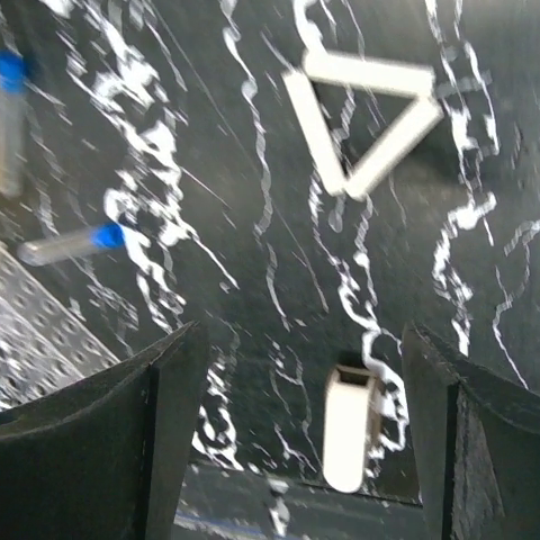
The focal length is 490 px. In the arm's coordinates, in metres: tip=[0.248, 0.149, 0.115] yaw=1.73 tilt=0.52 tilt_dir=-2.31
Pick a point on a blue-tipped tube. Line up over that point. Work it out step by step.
Blue-tipped tube: at (7, 66)
Going straight down, the gripper lands at: (382, 218)
Gap right in the picture ≈ -0.200 m
Gap up in the picture ≈ 0.067 m
Picture right, in the arm's axes = (cos(yaw), sin(yaw)) = (cos(1.73), sin(1.73)) = (-0.159, 0.987)
Picture up, in the arm's axes = (-sin(yaw), cos(yaw)) = (-0.987, -0.159)
Move = gap right × picture right + gap up × picture up = -0.200 × (-0.159, 0.987) + 0.067 × (-0.987, -0.159) = (-0.034, -0.208) m
Goal = tip + move = (0.248, 0.149) + (-0.034, -0.208) = (0.214, -0.059) m
Distance to move = √((-0.034)² + (-0.208)²) = 0.211 m
Lined up before moving (within 0.02 m)? 0.211 ≥ 0.02, so no
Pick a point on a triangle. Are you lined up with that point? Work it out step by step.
Triangle: at (388, 78)
Going straight down, the gripper lands at: (382, 218)
Gap right in the picture ≈ 0.001 m
Gap up in the picture ≈ 0.065 m
Picture right, in the arm's axes = (cos(yaw), sin(yaw)) = (cos(1.73), sin(1.73)) = (-0.159, 0.987)
Picture up, in the arm's axes = (-sin(yaw), cos(yaw)) = (-0.987, -0.159)
Move = gap right × picture right + gap up × picture up = 0.001 × (-0.159, 0.987) + 0.065 × (-0.987, -0.159) = (-0.064, -0.009) m
Goal = tip + move = (0.248, 0.149) + (-0.064, -0.009) = (0.184, 0.140) m
Distance to move = √((-0.064)² + (-0.009)²) = 0.065 m
Lined up (within 0.02 m)? 0.065 ≥ 0.02, so no
